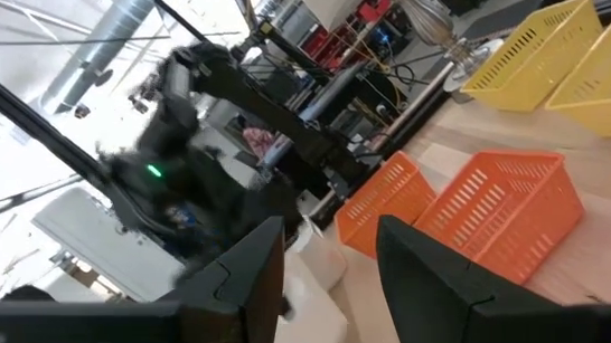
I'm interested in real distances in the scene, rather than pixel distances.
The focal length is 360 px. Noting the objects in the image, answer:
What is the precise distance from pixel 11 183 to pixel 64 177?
421 millimetres

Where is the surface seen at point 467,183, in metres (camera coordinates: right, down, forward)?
(0.173, 0.013, 0.390)

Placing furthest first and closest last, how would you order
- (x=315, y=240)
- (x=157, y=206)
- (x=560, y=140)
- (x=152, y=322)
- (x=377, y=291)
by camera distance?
(x=315, y=240)
(x=377, y=291)
(x=560, y=140)
(x=157, y=206)
(x=152, y=322)

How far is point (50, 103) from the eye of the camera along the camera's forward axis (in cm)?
330.7

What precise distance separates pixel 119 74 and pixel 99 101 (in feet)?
1.104

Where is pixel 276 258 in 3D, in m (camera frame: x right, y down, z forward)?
(-0.007, 0.021, 0.088)

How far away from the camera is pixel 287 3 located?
358.7 centimetres

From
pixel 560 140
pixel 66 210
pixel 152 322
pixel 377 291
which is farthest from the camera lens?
pixel 66 210

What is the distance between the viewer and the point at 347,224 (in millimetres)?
596

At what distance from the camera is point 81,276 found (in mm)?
3387

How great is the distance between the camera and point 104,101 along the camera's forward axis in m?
3.575

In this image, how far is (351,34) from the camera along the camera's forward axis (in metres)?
4.143

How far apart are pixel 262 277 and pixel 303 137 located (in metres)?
0.656

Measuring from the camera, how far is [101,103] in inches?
140.38

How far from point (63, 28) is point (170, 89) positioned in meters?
3.499

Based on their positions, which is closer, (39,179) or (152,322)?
(152,322)

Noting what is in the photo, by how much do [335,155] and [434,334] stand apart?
27.22 inches

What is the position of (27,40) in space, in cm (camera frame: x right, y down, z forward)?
(-232.8, -109.6, 293.2)

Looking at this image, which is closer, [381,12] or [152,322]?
[152,322]

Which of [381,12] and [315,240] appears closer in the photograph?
[315,240]

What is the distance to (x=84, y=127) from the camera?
3512 millimetres

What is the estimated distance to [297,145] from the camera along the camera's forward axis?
729mm

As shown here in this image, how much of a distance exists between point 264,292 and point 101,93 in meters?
4.110
